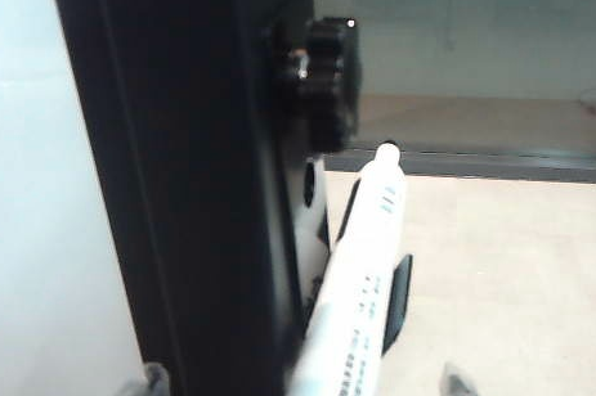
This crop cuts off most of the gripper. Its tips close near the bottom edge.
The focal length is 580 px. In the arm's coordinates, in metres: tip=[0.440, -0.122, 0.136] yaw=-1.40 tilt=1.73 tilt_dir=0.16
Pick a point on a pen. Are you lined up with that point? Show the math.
Pen: pixel (352, 329)
Where the gripper would land if lowered straight down: (306, 386)
Error right in the image ~ 0.007 m
Error up in the image ~ 0.012 m
Image right, in the arm's axes = (cos(yaw), sin(yaw)) = (cos(-1.40), sin(-1.40)) = (0.170, -0.985)
Image up, in the arm's axes = (-sin(yaw), cos(yaw)) = (0.985, 0.170)
Move = error right * image right + error up * image up = 0.007 * (0.170, -0.985) + 0.012 * (0.985, 0.170) = (0.013, -0.005) m
Target = tip + move = (0.440, -0.122) + (0.013, -0.005) = (0.453, -0.127) m
Distance to move = sqrt(0.013**2 + (-0.005)**2) = 0.014 m
Lined up (within 0.02 m)? 0.014 < 0.02, so yes
